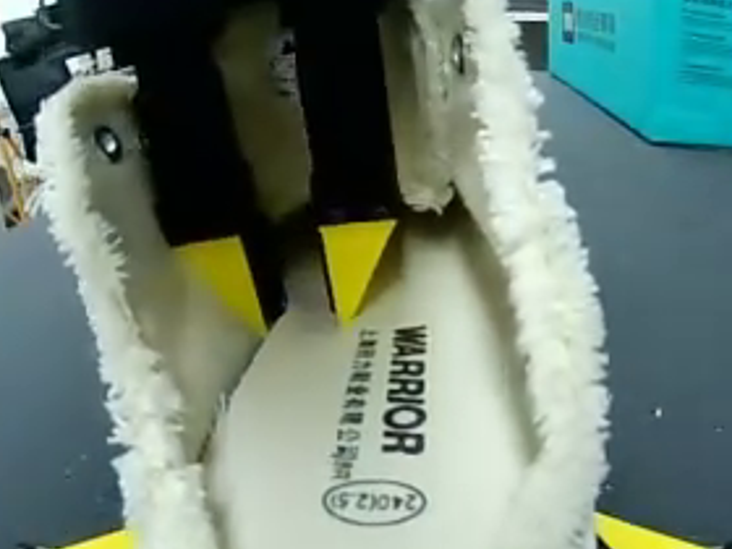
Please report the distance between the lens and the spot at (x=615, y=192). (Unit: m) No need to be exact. About 0.28 metres from the camera.
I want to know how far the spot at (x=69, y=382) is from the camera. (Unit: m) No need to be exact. 0.17 metres.
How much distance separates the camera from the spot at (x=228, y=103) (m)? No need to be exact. Around 0.13 metres.
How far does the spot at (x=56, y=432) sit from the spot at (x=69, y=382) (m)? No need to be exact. About 0.03 metres.
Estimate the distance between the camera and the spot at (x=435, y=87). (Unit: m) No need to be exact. Looks like 0.13 metres.
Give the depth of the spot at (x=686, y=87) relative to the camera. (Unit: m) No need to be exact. 0.33 metres, roughly.
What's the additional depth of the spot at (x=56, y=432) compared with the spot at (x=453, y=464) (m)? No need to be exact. Looks like 0.06 metres.
